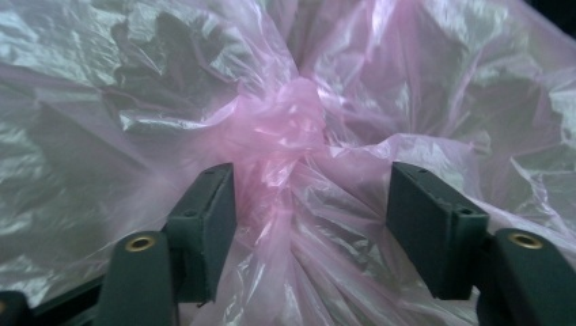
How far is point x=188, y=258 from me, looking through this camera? I'd estimate 7.4 cm.
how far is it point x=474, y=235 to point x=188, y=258 Estimated: 7.2 cm.
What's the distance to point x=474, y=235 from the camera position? About 7.3 cm.
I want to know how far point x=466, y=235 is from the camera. Roughly 7.3 cm from the viewpoint.
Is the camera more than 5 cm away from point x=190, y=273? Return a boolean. True
